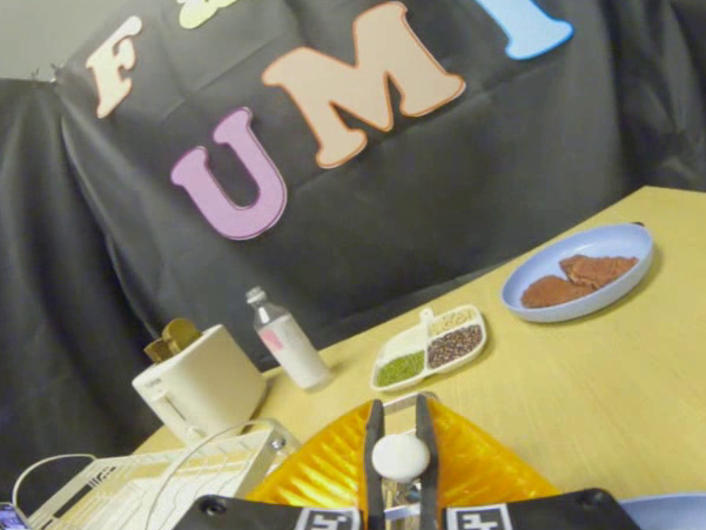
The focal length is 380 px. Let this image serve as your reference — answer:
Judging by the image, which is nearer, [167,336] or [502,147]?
[167,336]

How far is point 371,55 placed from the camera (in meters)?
0.712

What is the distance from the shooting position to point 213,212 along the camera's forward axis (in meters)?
0.910

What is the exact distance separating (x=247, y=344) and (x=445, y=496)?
3.144 feet

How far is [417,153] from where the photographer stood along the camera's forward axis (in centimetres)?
75.0

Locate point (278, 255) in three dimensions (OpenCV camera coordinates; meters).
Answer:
(-0.176, -0.024, 0.900)

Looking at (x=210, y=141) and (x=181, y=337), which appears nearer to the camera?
(x=181, y=337)

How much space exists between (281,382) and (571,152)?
755 millimetres

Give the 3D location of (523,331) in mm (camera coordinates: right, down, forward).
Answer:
(188, 88, 395)

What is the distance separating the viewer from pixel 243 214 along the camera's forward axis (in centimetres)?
89.3

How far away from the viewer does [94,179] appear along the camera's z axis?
36.64 inches

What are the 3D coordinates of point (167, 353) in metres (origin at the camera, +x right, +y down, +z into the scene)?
(-0.316, 0.169, 0.580)

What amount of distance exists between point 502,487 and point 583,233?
20.07 inches

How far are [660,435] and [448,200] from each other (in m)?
0.664

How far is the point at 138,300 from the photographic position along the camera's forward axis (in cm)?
94.2

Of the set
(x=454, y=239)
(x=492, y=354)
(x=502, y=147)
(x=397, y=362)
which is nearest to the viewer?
(x=492, y=354)

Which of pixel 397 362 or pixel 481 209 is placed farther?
pixel 481 209

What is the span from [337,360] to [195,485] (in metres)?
0.355

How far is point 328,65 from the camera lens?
74.3cm

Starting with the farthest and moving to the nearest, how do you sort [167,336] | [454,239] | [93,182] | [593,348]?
[93,182] → [454,239] → [167,336] → [593,348]

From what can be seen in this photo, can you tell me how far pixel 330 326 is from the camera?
0.927 m

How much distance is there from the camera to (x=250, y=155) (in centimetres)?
85.0

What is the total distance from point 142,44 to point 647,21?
132.6 centimetres
